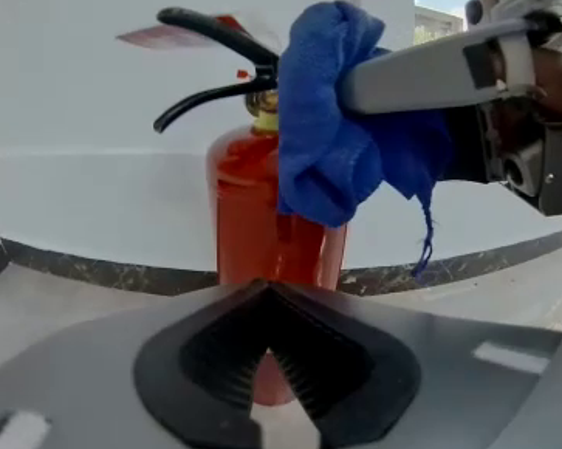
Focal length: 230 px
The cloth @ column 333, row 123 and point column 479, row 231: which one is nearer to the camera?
The cloth @ column 333, row 123

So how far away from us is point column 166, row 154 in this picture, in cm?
34.6 centimeters

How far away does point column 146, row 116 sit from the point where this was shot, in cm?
31.4 centimeters

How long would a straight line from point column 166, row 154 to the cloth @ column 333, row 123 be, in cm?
33.2 centimeters

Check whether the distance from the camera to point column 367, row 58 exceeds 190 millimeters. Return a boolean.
False

